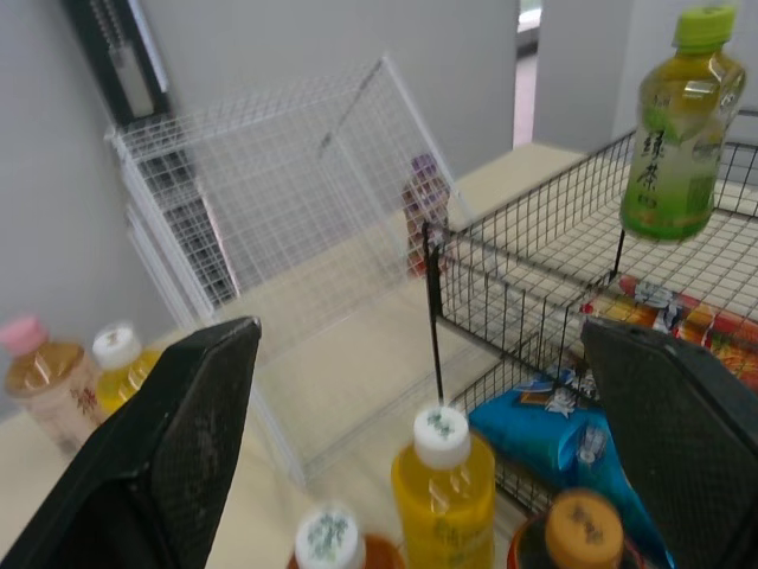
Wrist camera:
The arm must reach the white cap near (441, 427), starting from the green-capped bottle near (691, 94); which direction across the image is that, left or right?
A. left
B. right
A. left
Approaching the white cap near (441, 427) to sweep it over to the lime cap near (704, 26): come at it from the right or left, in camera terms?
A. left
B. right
A. left
